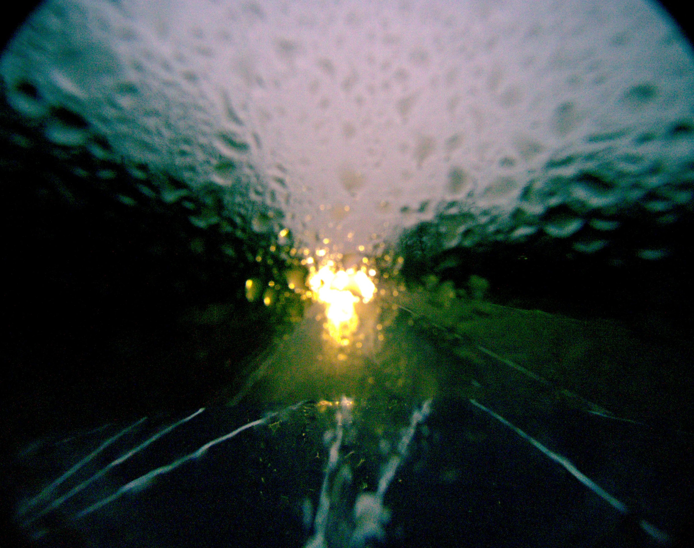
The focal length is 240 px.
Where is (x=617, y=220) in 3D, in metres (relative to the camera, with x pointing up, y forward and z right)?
(2.47, 10.79, 11.91)

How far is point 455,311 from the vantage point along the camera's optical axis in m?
9.87

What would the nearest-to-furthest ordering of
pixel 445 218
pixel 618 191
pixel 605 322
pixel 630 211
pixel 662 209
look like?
pixel 605 322
pixel 662 209
pixel 630 211
pixel 618 191
pixel 445 218

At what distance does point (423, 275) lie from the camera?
1338 inches

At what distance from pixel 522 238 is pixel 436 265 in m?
13.3

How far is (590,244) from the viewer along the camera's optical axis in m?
11.7

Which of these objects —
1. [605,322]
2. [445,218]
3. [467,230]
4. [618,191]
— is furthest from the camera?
[445,218]

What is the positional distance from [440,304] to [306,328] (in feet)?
24.1

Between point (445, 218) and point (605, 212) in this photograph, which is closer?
point (605, 212)

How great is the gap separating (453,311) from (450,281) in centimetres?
1829

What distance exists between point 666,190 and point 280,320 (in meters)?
15.3

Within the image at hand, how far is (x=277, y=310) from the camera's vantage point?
11.7 meters

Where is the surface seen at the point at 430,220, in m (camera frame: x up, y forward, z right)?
(11.04, 47.49, 15.95)

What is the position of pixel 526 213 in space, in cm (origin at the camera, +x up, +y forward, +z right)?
(707, 2726, 1997)

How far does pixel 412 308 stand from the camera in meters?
11.3

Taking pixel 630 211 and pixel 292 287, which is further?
pixel 292 287

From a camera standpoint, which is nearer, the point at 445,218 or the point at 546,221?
the point at 546,221

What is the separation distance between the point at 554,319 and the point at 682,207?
22.4 feet

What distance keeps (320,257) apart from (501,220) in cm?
3524

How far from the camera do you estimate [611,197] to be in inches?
704

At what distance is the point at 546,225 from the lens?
49.2 ft

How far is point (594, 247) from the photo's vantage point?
44.2ft

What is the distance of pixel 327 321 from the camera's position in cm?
866
